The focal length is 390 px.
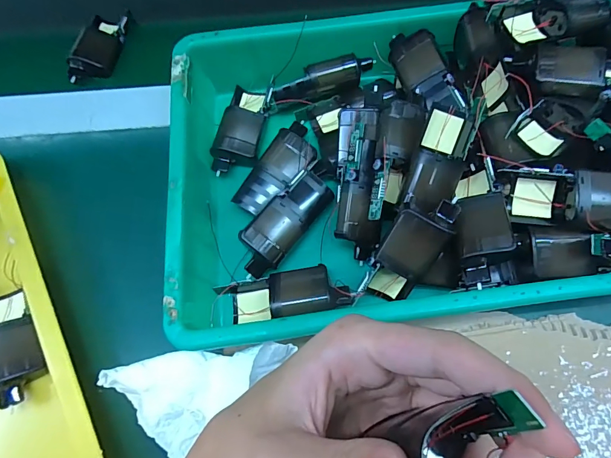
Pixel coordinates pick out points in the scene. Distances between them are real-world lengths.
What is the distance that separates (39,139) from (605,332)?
50.4 centimetres

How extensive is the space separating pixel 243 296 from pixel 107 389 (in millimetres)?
111

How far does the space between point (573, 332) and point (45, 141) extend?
477 mm

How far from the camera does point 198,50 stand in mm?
324

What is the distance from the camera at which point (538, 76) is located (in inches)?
9.77

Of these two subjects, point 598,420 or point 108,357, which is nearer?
point 598,420

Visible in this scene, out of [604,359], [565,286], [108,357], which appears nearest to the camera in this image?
[565,286]

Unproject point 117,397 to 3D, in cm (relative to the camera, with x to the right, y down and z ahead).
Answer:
(-13.2, 12.0, 28.8)

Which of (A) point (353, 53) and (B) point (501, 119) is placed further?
(A) point (353, 53)

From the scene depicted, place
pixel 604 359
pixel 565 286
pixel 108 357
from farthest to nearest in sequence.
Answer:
pixel 108 357
pixel 604 359
pixel 565 286

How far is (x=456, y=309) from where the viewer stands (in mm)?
224

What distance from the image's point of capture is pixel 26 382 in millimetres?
297

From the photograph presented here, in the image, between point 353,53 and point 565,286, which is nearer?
point 565,286

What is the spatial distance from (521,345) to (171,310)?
0.779 feet

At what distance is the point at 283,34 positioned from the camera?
0.315 metres

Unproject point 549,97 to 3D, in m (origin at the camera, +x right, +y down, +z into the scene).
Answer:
(0.166, -0.090, 0.251)

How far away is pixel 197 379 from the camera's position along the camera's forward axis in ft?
0.902

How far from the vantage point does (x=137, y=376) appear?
27.4 cm

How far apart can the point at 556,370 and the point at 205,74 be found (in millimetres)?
362

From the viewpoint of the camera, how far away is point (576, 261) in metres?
0.237

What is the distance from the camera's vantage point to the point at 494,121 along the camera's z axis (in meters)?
0.264

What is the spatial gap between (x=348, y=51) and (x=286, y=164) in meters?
0.112

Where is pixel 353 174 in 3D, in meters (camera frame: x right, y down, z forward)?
(0.035, -0.039, 0.278)
